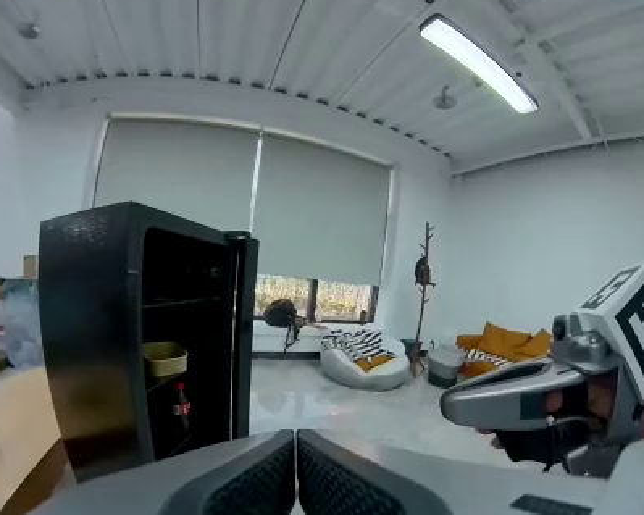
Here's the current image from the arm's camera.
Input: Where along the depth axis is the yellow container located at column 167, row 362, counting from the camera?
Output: 0.47 metres.
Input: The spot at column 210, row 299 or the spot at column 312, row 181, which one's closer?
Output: The spot at column 210, row 299.
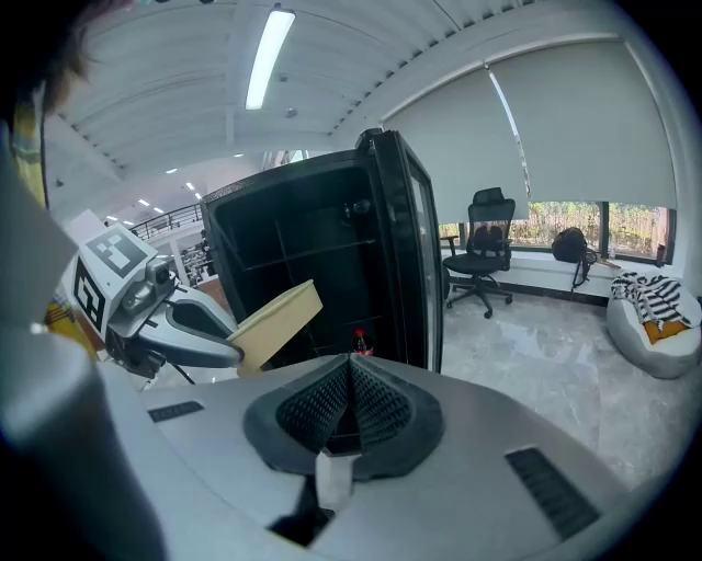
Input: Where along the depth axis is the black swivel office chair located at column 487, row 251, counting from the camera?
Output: 1.37 metres.
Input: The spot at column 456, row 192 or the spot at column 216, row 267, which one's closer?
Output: The spot at column 216, row 267.
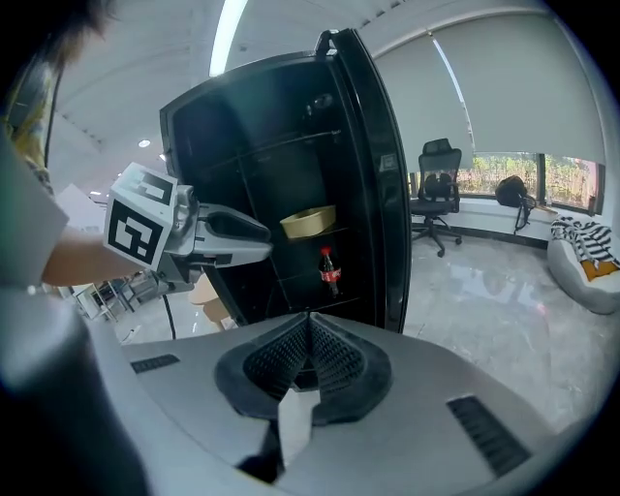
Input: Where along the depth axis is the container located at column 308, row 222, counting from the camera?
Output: 0.33 metres.
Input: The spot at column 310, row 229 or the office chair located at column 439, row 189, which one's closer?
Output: The spot at column 310, row 229.
